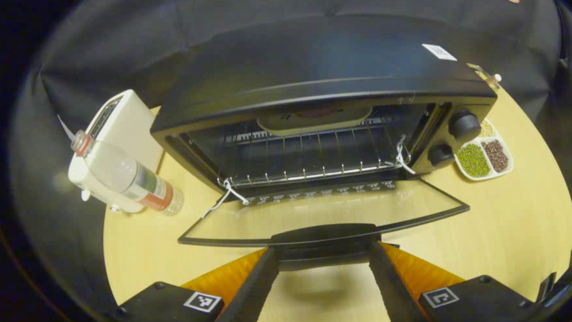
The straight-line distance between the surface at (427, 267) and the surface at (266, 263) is 100mm.
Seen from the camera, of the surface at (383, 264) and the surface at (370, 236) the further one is the surface at (370, 236).
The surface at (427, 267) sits 81mm from the camera.
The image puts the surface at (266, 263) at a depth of 122mm.
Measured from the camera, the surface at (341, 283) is 202mm away.
